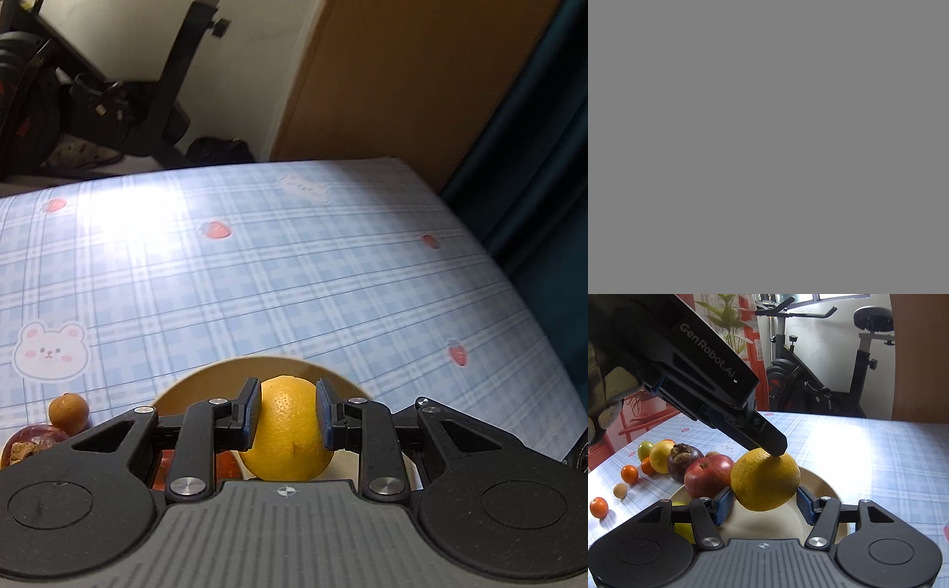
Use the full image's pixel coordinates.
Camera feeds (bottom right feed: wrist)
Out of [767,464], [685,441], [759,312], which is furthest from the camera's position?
[759,312]

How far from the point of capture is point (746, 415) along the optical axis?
107 mm

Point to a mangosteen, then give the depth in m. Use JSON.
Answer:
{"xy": [683, 459], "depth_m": 0.221}

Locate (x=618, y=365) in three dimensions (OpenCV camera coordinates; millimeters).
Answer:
(-86, -44, 71)

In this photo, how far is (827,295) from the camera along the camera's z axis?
102.0cm

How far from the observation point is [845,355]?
40.65 inches

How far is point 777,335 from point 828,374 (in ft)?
1.490

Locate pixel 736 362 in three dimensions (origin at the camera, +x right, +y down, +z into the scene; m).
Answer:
(-0.014, -0.036, 0.077)

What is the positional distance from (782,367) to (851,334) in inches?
20.61

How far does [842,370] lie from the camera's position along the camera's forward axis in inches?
43.42

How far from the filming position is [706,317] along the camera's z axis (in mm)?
796

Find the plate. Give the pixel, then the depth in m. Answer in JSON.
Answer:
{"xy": [822, 483], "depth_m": 0.175}

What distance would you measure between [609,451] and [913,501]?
112.5cm

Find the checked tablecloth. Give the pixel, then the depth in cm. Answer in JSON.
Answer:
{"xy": [874, 455], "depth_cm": 24.7}

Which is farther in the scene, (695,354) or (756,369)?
(756,369)

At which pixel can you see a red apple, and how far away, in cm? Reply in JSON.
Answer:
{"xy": [706, 477], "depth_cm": 16.5}

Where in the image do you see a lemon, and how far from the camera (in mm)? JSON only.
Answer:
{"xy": [662, 456], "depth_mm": 252}

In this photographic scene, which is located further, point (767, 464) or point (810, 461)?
point (810, 461)

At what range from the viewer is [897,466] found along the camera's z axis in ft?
0.698

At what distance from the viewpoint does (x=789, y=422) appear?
0.393 meters

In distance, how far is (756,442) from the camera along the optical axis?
0.403 feet

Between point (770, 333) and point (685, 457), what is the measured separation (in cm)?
146.2

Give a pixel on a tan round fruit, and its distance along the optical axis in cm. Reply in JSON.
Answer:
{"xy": [620, 490], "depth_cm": 22.0}
